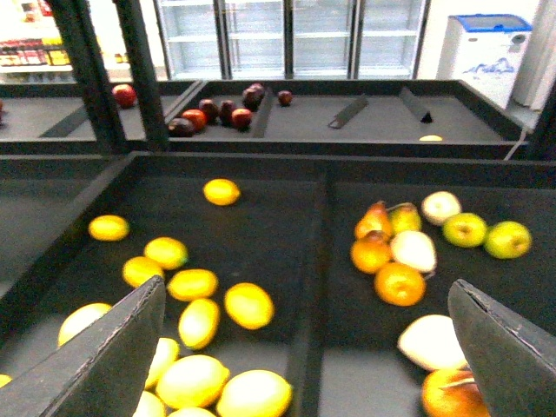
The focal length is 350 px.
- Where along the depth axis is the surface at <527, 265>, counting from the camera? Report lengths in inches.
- 26.4 inches from the camera.
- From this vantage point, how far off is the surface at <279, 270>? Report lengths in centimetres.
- I'd say 68.7 centimetres.
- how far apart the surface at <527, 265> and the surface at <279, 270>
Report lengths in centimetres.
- They're about 48.7 centimetres apart.
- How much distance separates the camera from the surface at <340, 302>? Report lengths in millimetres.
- Depth: 608 millimetres.
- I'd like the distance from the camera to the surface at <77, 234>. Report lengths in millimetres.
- 752 millimetres.
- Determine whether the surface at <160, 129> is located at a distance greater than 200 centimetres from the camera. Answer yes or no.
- no
